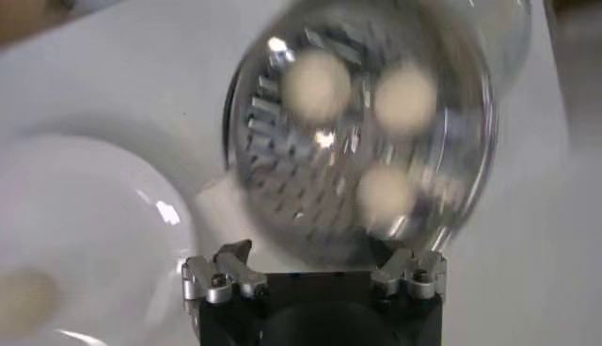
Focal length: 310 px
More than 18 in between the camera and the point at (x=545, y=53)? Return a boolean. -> true
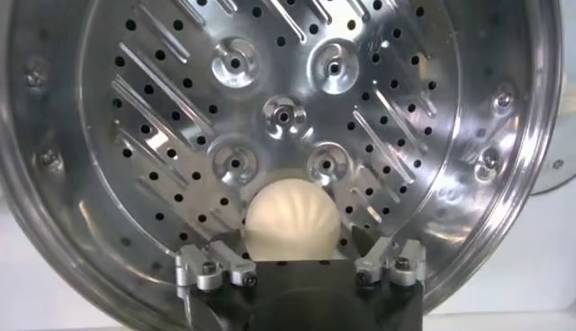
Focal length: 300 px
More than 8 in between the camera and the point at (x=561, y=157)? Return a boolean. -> true
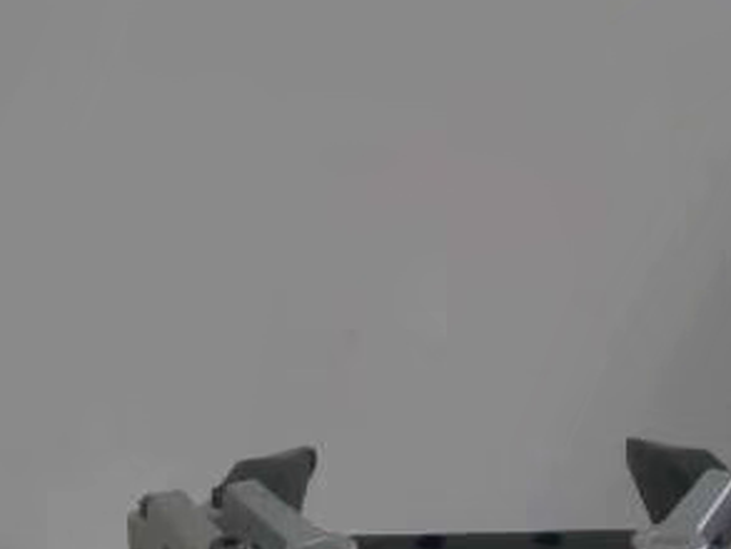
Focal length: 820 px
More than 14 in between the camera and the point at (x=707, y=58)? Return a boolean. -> true
